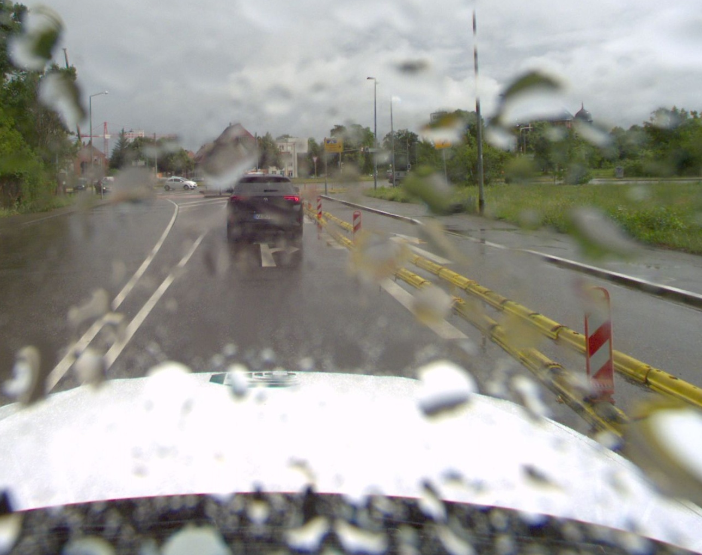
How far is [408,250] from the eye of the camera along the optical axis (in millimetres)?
10329

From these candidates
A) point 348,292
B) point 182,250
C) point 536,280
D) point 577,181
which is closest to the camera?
point 536,280

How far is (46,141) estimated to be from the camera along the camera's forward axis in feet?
97.5

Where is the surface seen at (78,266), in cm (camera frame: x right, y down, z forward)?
(-480, -12, 871)

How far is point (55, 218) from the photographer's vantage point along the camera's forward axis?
20.4 metres

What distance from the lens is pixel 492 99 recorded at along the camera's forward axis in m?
18.4

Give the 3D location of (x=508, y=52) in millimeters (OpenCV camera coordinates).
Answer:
(5097, -7361, 17828)

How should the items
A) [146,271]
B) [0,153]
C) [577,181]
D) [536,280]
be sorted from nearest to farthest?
1. [536,280]
2. [146,271]
3. [0,153]
4. [577,181]

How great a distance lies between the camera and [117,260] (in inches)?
373

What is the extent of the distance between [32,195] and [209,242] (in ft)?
58.9

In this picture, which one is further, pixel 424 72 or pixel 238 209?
pixel 424 72

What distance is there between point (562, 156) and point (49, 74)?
1544 inches

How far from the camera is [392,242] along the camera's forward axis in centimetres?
1083

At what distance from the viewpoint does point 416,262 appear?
371 inches

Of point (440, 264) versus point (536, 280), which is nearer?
point (536, 280)

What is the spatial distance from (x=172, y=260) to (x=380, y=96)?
1229 cm

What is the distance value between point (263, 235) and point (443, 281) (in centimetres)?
511

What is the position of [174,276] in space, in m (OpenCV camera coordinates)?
(-2.69, 0.01, 7.75)

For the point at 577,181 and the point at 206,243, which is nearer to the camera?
the point at 206,243

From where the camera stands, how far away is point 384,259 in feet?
29.2

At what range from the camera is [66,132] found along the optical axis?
36.0m

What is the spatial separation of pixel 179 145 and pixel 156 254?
32410 mm

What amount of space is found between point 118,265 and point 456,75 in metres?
14.0
